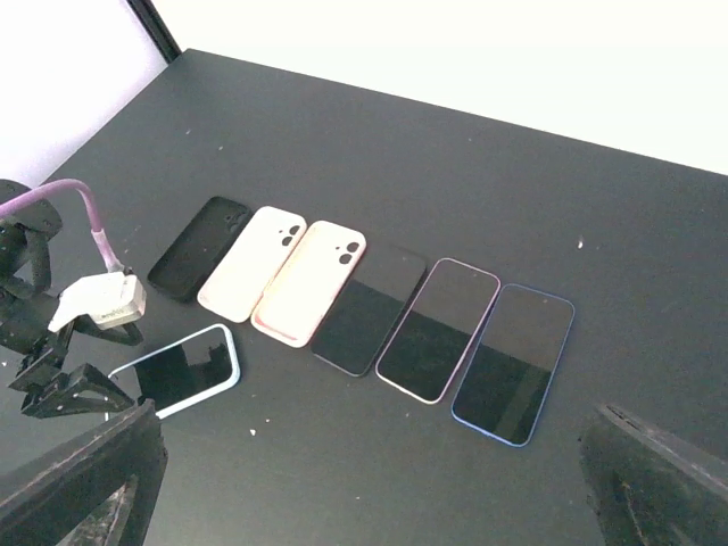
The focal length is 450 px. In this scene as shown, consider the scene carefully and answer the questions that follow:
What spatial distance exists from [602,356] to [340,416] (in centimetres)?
24.7

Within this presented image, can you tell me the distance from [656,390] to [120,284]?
0.483 meters

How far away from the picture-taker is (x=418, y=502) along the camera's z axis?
37.5 cm

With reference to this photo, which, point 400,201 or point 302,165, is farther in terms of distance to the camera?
point 302,165

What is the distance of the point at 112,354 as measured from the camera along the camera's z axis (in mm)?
526

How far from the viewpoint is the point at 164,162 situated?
690 millimetres

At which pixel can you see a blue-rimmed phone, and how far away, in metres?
[512, 362], 0.414 metres

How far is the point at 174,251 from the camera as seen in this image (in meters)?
0.577

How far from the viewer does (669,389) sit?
37.4 cm

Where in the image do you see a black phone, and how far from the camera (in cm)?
[370, 307], 47.3 cm

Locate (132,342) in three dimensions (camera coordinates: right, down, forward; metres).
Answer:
(-0.259, 0.078, 0.505)

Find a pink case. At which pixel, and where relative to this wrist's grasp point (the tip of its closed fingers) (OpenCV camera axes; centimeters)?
[309, 281], offset (-5.9, -2.5, 41.2)

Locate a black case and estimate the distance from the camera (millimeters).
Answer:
(203,247), 570 millimeters

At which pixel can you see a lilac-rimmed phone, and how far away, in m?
(438, 330), 0.442 m

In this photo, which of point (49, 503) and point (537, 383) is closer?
point (49, 503)

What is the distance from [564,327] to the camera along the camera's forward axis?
419 millimetres

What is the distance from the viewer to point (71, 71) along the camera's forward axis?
746 millimetres

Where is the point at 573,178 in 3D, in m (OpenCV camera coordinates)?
(0.244, -0.109, 0.502)

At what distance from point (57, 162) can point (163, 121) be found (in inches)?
8.23

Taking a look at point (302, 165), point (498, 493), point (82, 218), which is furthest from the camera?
point (82, 218)

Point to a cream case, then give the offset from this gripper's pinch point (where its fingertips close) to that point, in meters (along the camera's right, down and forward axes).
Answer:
[253,262], offset (-0.132, -0.048, 0.445)

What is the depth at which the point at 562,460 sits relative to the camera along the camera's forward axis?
0.366 m

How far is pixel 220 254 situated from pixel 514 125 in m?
0.406
